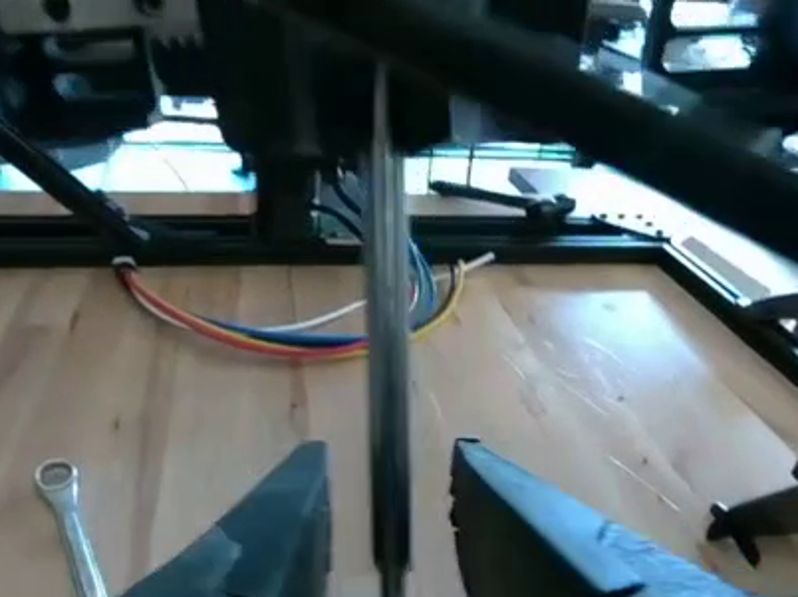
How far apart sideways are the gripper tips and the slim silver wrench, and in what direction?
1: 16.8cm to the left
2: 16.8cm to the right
1
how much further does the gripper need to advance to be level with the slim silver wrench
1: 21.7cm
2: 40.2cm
1
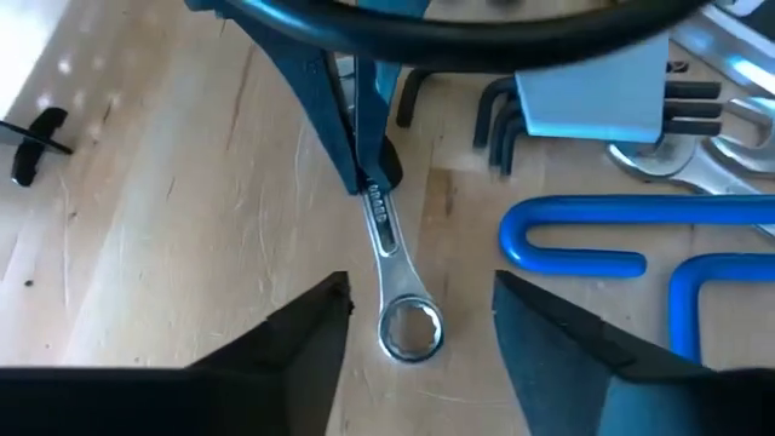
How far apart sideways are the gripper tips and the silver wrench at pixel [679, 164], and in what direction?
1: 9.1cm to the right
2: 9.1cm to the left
1
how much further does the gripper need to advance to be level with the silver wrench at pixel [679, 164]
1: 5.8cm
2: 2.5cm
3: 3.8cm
3
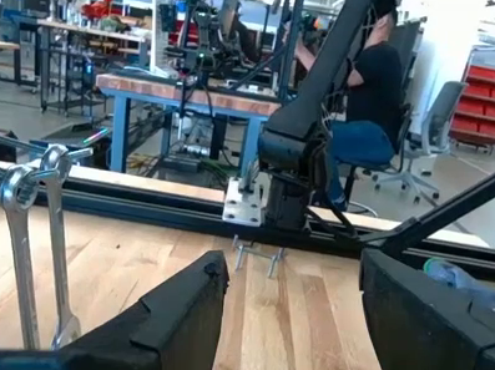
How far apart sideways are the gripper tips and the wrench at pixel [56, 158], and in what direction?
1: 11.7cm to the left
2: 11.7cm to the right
1
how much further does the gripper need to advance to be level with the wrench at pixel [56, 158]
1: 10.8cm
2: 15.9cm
1
